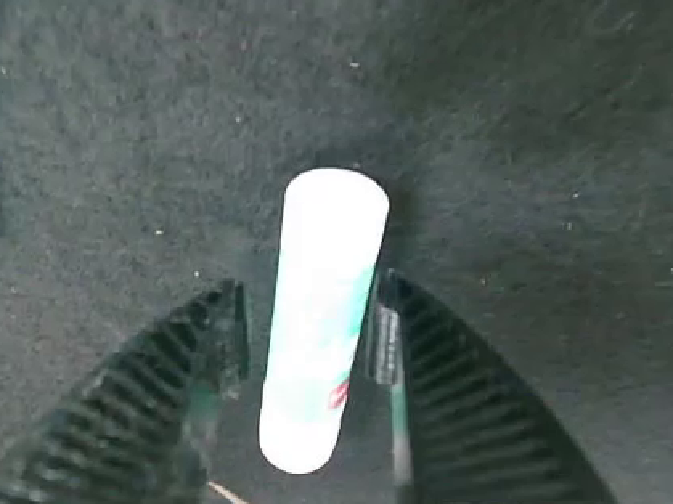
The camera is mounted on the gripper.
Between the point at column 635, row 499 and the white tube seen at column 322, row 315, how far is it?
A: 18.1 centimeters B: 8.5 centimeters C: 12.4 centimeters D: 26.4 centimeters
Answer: C
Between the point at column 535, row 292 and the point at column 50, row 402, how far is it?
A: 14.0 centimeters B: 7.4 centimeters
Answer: A
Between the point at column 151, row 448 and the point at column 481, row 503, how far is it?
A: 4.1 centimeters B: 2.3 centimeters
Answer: A
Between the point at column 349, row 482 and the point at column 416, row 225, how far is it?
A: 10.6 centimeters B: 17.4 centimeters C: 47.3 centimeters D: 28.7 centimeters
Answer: A
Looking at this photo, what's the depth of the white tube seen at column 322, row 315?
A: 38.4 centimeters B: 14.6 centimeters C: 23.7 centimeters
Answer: B
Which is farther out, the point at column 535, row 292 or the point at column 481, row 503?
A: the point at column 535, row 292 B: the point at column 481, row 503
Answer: A
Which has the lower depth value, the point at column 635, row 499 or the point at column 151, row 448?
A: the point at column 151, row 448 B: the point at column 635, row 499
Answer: A
